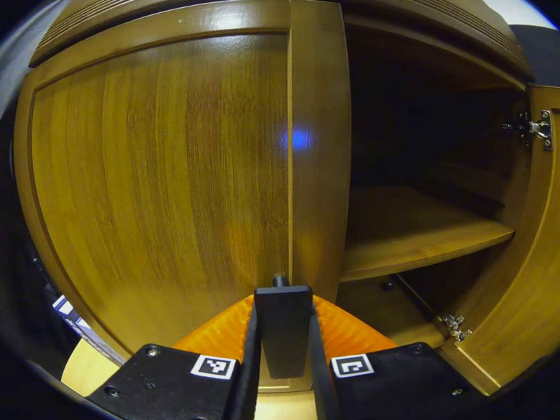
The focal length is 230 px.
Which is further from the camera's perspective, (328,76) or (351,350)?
(328,76)

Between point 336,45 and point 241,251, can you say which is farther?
point 241,251

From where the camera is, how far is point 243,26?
0.09m

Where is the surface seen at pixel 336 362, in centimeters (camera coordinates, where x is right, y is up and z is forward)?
(2.0, -6.4, 6.5)

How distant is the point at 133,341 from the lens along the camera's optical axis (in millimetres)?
184

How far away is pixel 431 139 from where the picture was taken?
12.91 inches

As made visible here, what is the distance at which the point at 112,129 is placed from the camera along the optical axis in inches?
4.07

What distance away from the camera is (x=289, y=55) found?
98 millimetres

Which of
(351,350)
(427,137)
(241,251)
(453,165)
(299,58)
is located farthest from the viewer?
(427,137)

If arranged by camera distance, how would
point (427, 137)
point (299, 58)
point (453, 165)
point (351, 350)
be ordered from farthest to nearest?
point (427, 137) > point (453, 165) > point (299, 58) > point (351, 350)

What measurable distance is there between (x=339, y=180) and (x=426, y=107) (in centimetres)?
34.8

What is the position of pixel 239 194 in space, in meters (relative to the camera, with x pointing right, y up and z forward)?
(-0.023, 0.010, 0.128)

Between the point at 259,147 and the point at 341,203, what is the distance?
6.0 cm

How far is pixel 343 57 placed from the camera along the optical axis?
9.9 cm

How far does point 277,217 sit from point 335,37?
12.9 cm

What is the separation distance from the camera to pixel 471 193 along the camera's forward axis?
256 millimetres

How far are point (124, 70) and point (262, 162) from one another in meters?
0.11

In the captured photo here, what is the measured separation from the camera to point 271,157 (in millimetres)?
122

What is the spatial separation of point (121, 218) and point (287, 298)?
11.7 cm

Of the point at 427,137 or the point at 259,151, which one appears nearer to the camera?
the point at 259,151

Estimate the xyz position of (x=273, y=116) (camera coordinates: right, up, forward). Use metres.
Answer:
(-0.004, 0.056, 0.113)

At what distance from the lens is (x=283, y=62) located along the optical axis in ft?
0.33

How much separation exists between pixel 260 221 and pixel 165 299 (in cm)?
11.0
